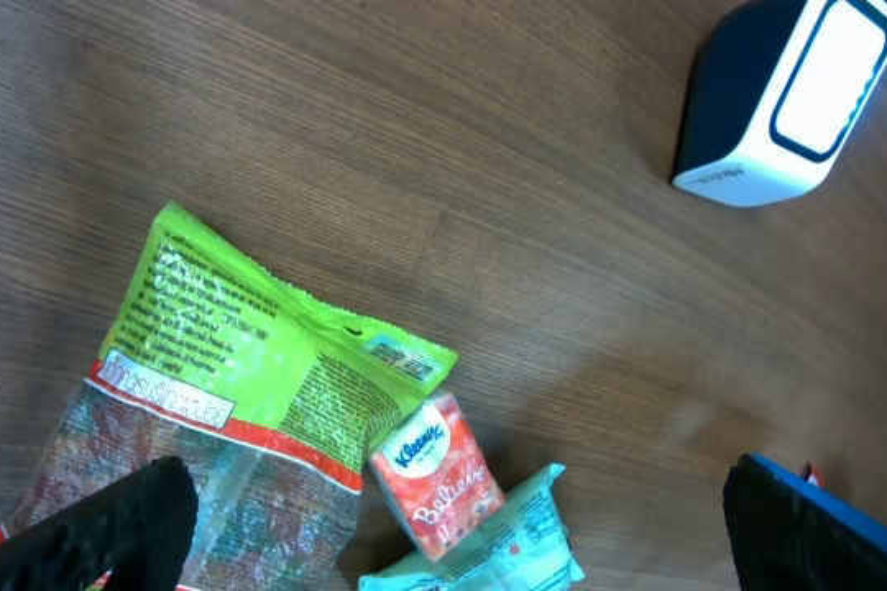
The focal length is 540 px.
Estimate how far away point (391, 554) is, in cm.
28.8
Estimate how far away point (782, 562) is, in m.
0.081
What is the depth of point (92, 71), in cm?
20.8
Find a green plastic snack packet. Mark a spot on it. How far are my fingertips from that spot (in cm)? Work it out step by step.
Where the fingertips would meet: at (457, 485), depth ≈ 9.5 cm
Green plastic snack packet: at (255, 383), depth ≈ 20.9 cm
Forward = object depth − fingertip depth = 20.9 − 9.5 = 11.4 cm
Right of the fingertips ≈ -8.1 cm
Down from the fingertips ≈ 0.0 cm
Straight-line distance = √(forward² + right² + down²) = √(11.4² + (-8.1)² + 0.0²) = 14.0 cm
